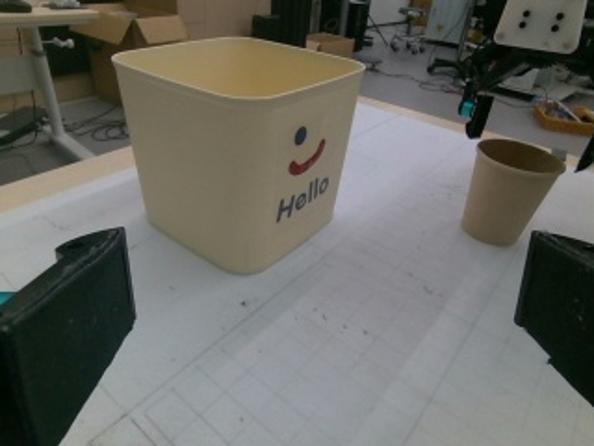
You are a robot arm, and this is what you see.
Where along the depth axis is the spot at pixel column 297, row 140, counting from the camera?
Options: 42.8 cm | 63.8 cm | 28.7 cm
28.7 cm
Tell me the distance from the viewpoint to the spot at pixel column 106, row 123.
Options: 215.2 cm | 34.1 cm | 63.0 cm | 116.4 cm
215.2 cm
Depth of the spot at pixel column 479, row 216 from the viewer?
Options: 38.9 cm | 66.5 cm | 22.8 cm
38.9 cm
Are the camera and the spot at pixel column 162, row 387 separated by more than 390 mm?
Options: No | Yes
No
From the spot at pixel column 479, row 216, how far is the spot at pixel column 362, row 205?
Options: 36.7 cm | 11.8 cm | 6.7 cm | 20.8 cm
11.8 cm
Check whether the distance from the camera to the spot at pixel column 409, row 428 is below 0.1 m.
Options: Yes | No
No
